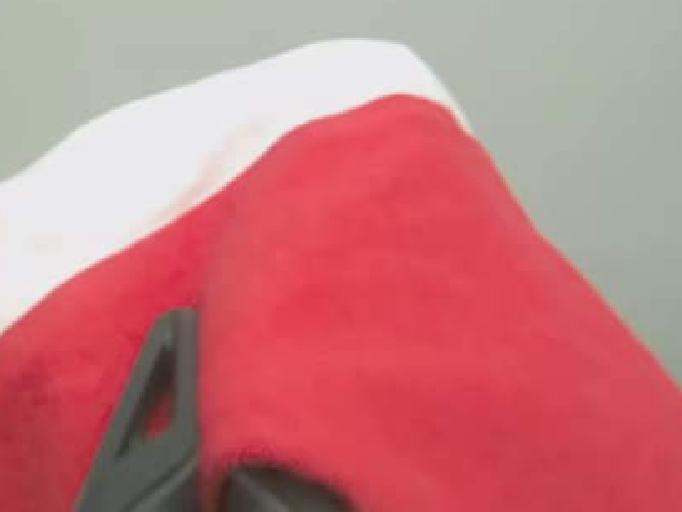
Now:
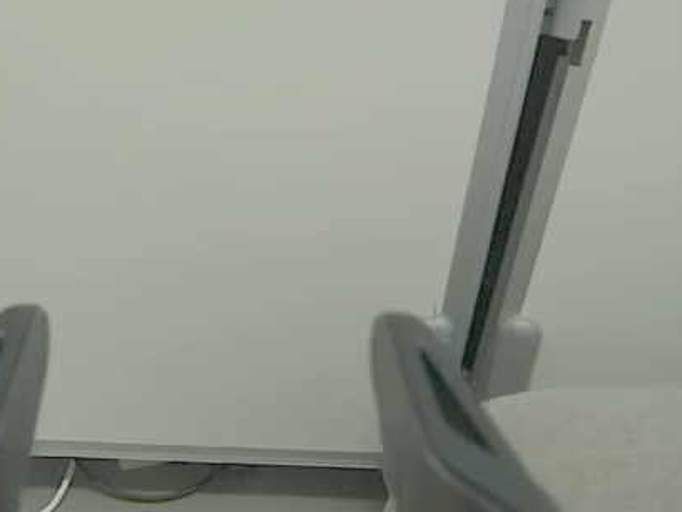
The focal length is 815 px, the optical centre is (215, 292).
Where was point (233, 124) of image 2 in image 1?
out of view
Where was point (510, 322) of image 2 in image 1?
out of view
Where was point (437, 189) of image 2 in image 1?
out of view
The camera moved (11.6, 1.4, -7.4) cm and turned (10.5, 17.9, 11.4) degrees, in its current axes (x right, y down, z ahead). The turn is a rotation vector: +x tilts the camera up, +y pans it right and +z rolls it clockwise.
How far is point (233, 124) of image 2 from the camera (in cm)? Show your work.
Match in image 1: out of view, so can't triangulate
Depth ≈ 63.7 cm
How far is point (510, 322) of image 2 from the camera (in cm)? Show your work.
Match in image 1: out of view, so can't triangulate
Depth ≈ 72.3 cm
